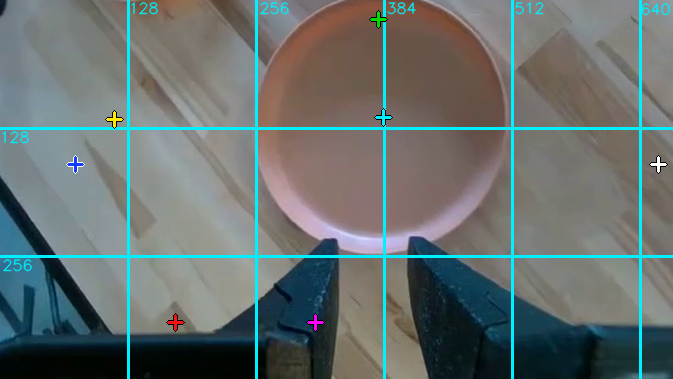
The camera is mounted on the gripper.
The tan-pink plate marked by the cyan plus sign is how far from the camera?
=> 29.0 cm
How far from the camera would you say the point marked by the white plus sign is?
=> 24.1 cm
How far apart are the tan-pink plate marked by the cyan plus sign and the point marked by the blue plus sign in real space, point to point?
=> 32.4 cm
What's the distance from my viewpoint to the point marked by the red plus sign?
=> 37.3 cm
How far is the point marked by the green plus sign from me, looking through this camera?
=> 27.9 cm
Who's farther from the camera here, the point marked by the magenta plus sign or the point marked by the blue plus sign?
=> The point marked by the blue plus sign
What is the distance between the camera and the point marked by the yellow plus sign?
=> 36.9 cm
